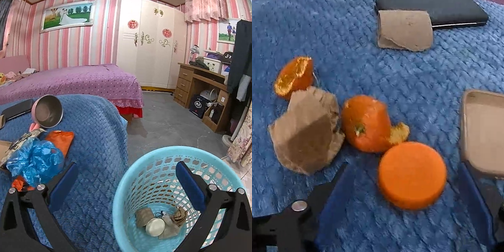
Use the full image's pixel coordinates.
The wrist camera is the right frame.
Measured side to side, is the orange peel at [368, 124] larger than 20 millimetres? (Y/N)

Y

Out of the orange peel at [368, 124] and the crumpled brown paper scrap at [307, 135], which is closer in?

It looks like the crumpled brown paper scrap is nearer.

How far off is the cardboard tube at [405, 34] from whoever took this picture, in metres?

0.20 metres from the camera.

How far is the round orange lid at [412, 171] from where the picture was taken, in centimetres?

Somewhere near 11 centimetres.

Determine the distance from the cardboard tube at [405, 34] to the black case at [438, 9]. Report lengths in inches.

That's roughly 4 inches.

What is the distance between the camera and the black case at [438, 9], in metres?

0.26 metres or so.

